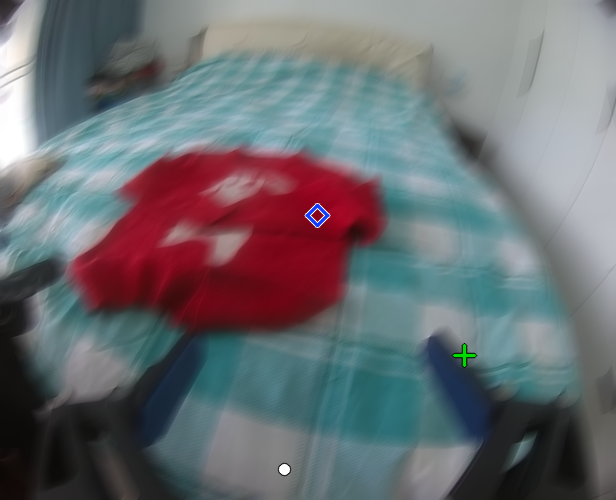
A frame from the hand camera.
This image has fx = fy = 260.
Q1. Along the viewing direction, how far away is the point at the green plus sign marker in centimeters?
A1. 24.1

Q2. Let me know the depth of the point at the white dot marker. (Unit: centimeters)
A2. 15.7

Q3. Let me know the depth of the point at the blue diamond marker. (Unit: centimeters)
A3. 38.6

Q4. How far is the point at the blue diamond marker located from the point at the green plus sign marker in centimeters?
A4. 27.9

